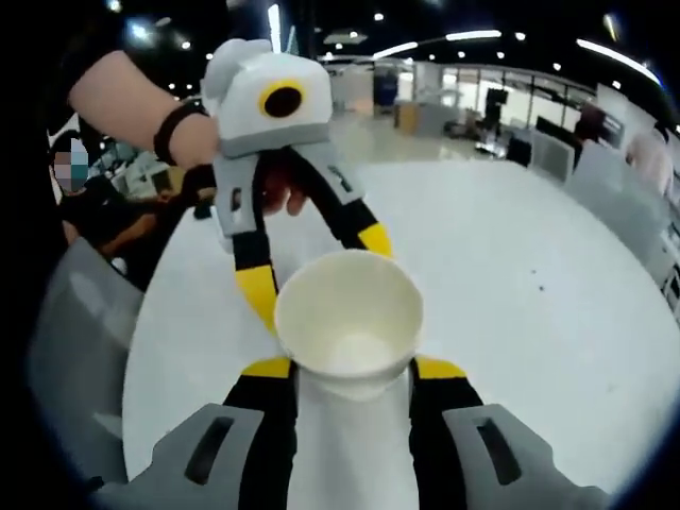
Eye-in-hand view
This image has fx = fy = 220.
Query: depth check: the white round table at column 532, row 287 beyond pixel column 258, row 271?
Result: yes
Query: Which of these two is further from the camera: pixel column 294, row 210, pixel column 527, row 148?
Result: pixel column 527, row 148
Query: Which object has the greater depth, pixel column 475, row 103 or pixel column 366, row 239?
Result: pixel column 475, row 103
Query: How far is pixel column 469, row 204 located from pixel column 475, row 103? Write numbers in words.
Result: five hundred sixty-one centimetres
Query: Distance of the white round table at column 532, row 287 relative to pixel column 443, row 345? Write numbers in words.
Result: eighteen centimetres
